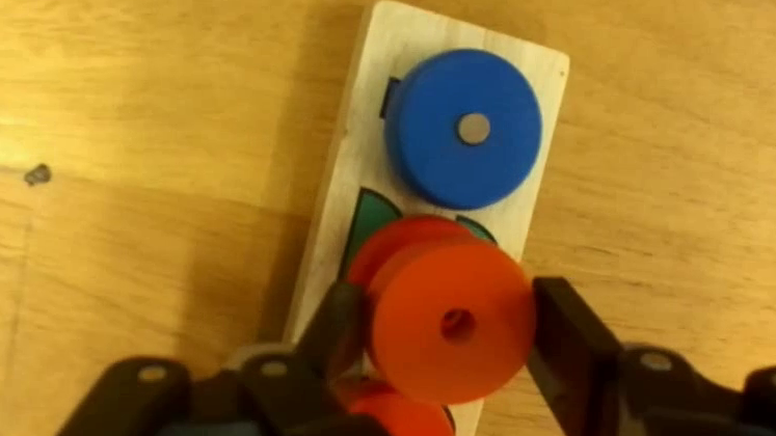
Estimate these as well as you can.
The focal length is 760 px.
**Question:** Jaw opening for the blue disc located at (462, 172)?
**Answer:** Approximately 3.7 cm.

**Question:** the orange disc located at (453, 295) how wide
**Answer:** My estimate is 3.4 cm.

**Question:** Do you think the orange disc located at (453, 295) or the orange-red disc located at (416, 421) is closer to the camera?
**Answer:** That's the orange disc.

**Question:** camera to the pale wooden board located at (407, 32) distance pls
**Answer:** 18.2 cm from the camera.

